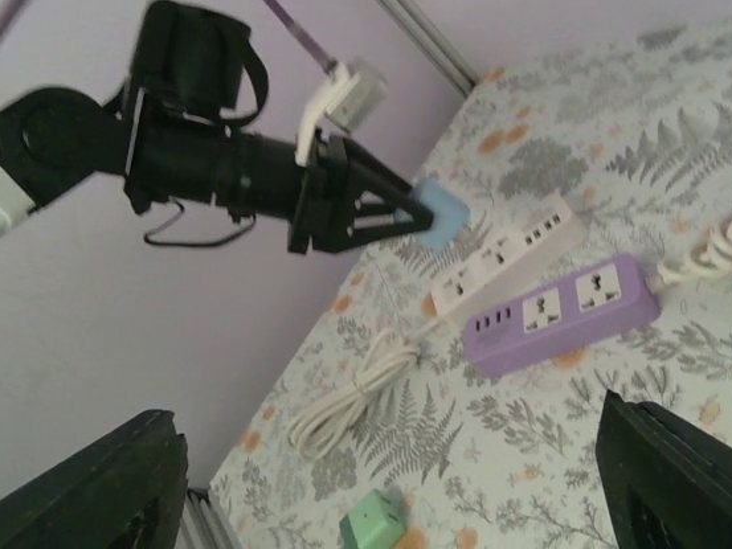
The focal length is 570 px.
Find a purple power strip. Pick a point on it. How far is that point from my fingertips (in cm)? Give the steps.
Where the fingertips would meet: at (403, 438), depth ~ 9.5 cm
Purple power strip: at (597, 303), depth ~ 42.7 cm
Ahead = object depth - fingertip depth = 42.7 - 9.5 = 33.2 cm
Right of the fingertips ~ 15.3 cm
Down from the fingertips ~ 1.7 cm
Distance = sqrt(ahead**2 + right**2 + down**2) = sqrt(33.2**2 + 15.3**2 + 1.7**2) = 36.6 cm
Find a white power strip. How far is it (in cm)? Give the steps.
Location: (499, 270)
Edges: (437, 315), (574, 216)
Size in pixels = sqrt((574 - 437)**2 + (315 - 216)**2) = 169 px
Actual size ~ 15.7 cm
Depth = focal length * actual size / size in pixels = 570 * 15.7 / 169 = 53.0 cm
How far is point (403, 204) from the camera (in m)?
0.41
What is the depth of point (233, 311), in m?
0.76
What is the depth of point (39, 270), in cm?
64.5
